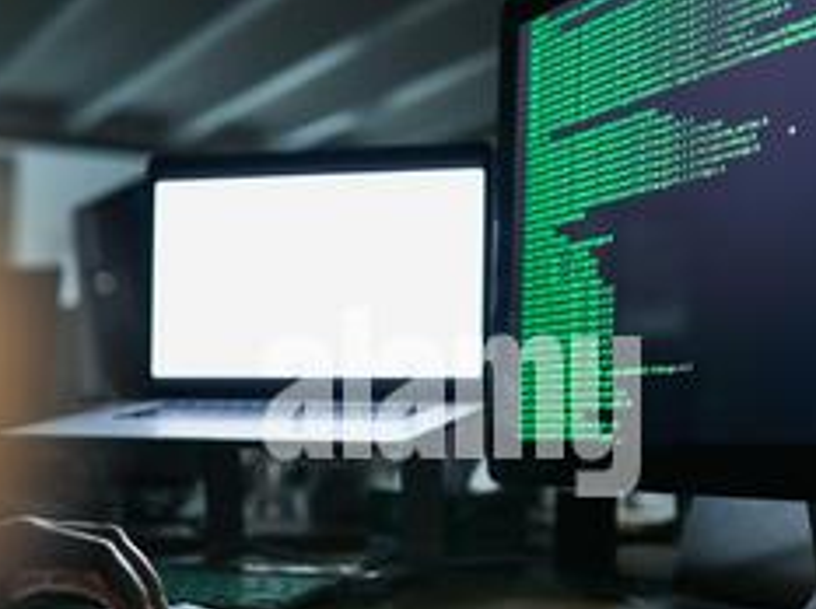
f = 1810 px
[request] Say the depth of the laptop. Measure in meters. Digits only.
[reply] 1.7
[request] how far behind pixel [737, 138], depth-wise, is the laptop keyboard at [260, 411] (meters)? Digits only.
[reply] 0.5
[request] Estimate the camera's range to pixel [796, 467]. Measure in meters. Digits only.
[reply] 1.2
[request] How far back from the lens is pixel [663, 26] (meters)? Digits only.
[reply] 1.3
